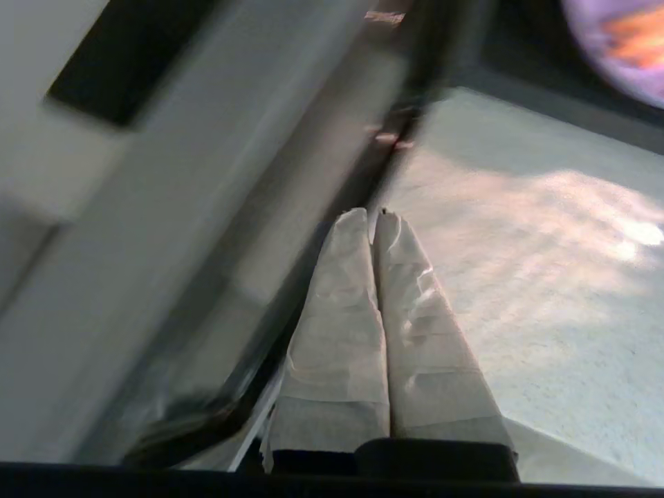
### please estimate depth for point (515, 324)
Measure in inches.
14.5 in

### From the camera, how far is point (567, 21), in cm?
37.9 cm

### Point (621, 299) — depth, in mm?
371 mm

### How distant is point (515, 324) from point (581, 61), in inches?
9.0 in

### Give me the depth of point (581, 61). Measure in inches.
14.9 in

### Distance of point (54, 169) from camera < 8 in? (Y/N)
N

